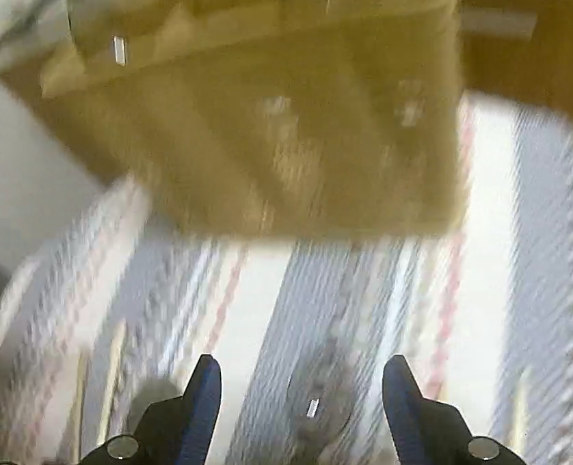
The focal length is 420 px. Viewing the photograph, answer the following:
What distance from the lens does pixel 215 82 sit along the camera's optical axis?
0.506 ft

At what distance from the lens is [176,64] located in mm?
147

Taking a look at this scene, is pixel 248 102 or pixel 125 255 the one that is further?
pixel 125 255

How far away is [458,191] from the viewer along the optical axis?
20.4cm

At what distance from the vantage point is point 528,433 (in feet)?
0.513

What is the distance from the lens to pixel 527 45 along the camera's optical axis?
0.985ft

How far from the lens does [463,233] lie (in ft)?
0.727

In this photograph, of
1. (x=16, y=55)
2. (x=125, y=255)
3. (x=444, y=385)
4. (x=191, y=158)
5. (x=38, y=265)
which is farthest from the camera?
(x=16, y=55)

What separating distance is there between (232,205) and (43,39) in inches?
17.76

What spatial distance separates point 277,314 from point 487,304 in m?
0.115

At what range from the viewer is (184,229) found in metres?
0.284

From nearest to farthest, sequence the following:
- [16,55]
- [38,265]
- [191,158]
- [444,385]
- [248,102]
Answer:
[248,102]
[444,385]
[191,158]
[38,265]
[16,55]

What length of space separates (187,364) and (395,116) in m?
0.179

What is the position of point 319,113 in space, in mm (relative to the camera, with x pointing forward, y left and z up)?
(161, -13, 47)

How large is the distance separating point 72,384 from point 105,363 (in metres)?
0.035

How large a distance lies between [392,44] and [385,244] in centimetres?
13.0

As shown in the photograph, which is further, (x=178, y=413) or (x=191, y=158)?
(x=191, y=158)

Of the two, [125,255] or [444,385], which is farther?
[125,255]

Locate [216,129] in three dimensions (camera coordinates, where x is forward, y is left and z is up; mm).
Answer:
(181, 31, 46)

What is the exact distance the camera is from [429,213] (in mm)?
211

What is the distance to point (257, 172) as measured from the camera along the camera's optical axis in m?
0.205

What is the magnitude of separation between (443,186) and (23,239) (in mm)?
744

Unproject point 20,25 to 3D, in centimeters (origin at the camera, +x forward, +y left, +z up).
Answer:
(41.9, 34.5, 27.6)
